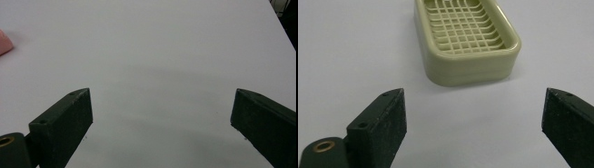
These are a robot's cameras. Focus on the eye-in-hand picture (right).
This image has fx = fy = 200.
Question: Find the distance between point (492,21) and the camera.
Answer: 209 millimeters

Question: depth from camera for the soap dish at pixel (466,31)
Answer: 208 millimeters

Question: Which one is closer to the lens, point (344,7) or point (487,84), in this image?
Answer: point (487,84)

